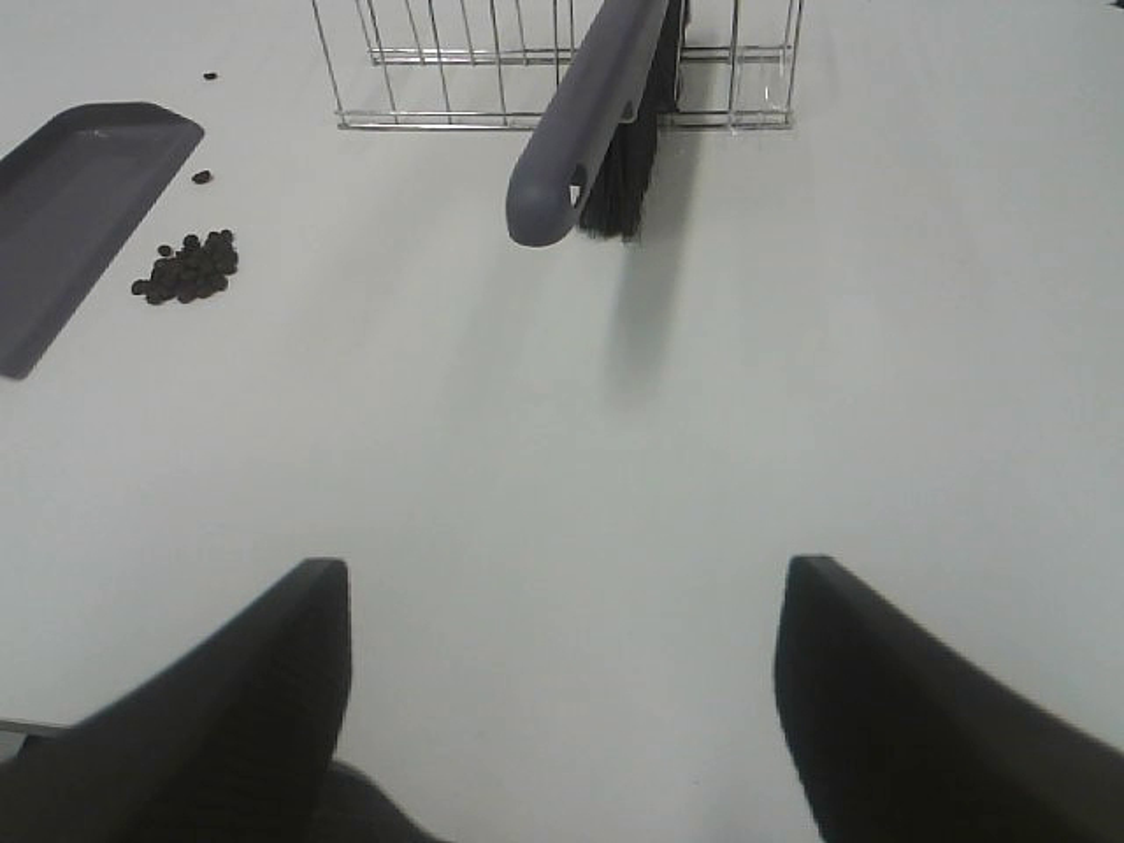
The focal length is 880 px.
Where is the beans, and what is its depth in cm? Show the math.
Location: (188, 266)
Endpoints: (135, 281), (237, 258)
Span in the image = sqrt((237 - 135)**2 + (281 - 258)**2) = 105 px
True span ~ 5.9 cm
Distance from the camera = focal length * true span / span in the image = 880 * 5.9 / 105 = 49.4 cm
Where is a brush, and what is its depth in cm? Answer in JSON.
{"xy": [599, 113], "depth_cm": 36.4}
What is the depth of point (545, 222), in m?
0.327
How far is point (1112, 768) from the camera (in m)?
0.071
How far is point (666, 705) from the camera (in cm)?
33.3
